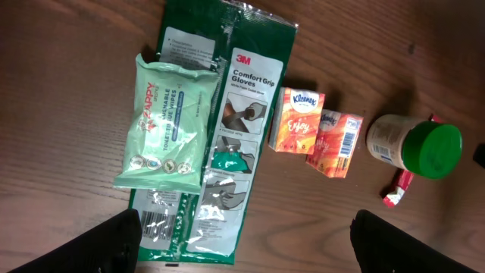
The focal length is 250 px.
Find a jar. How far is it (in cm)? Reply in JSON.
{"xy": [414, 143], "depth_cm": 27.4}
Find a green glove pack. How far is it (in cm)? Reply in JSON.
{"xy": [223, 37], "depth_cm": 25.4}
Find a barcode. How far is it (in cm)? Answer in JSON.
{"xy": [157, 222], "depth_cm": 27.4}
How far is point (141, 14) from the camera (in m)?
0.239
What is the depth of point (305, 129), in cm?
28.4
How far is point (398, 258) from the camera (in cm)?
6.7
